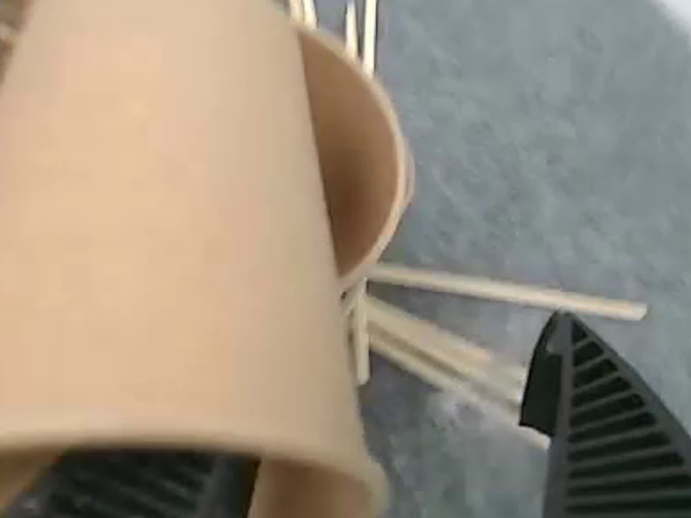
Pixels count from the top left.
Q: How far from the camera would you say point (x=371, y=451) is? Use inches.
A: About 14.5 inches.
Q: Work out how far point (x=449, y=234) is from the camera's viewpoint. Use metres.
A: Roughly 0.419 metres.
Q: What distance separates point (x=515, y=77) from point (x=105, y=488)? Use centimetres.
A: Roughly 42.0 centimetres.
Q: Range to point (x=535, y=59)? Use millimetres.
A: That's 480 millimetres.
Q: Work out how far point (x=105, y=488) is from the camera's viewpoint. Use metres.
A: I'd say 0.093 metres.
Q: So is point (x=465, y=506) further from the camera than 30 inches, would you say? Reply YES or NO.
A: NO
